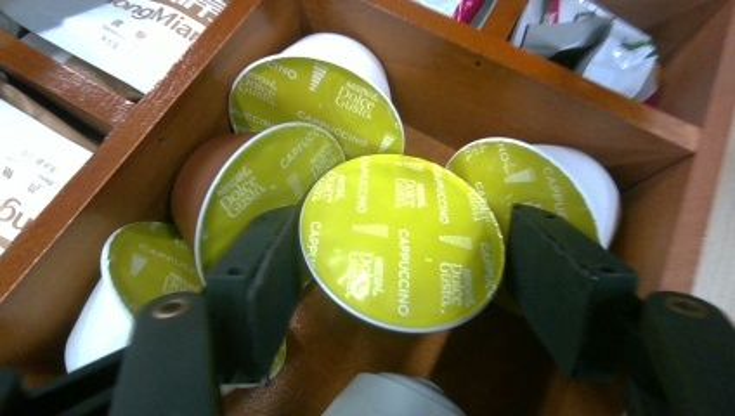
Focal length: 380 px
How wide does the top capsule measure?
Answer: About 4.8 centimeters across.
